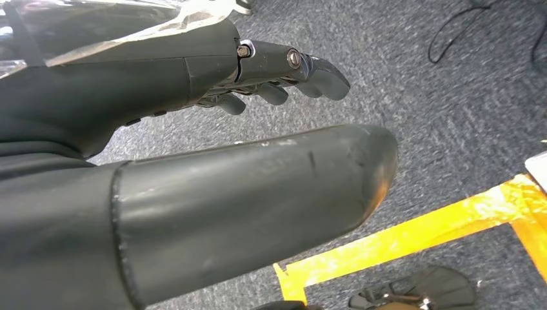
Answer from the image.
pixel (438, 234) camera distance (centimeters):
51.8
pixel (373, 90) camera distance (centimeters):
66.2
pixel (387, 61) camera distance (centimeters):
66.1
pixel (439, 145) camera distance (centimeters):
55.5
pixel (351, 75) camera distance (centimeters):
70.2
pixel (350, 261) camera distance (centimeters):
58.9
